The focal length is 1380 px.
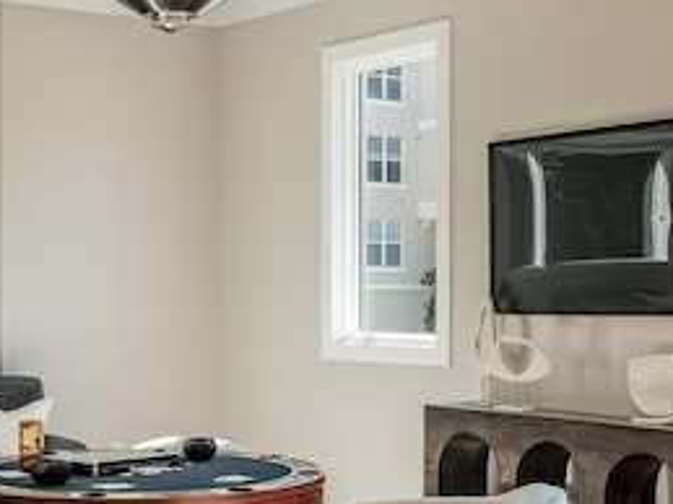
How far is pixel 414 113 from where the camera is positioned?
6.62 metres

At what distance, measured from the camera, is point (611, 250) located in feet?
18.2

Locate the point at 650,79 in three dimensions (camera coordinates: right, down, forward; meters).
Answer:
(1.18, -0.65, 5.47)

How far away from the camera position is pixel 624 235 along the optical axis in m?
5.50

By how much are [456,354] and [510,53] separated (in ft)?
4.32

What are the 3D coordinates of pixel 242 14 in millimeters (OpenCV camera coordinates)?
(-502, -1255, 7444)

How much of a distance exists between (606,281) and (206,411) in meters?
2.79

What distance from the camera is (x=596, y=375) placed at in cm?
563

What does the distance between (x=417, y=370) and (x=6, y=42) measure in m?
2.60

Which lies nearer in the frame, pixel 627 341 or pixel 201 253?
pixel 627 341

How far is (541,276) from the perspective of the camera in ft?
19.1

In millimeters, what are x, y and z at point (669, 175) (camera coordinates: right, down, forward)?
(1228, -278, 5355)

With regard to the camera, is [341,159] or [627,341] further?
[341,159]

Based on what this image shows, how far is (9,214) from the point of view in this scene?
6863mm

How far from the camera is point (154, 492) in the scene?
3694 millimetres

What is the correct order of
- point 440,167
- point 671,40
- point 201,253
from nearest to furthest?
point 671,40 → point 440,167 → point 201,253

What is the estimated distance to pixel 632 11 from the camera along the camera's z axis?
218 inches

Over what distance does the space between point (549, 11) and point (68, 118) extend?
256 centimetres

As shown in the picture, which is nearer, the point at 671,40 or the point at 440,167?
the point at 671,40

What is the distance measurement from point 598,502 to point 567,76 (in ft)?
5.76

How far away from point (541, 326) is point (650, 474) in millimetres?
910

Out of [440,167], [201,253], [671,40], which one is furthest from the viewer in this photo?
[201,253]

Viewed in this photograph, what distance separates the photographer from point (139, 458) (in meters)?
4.33
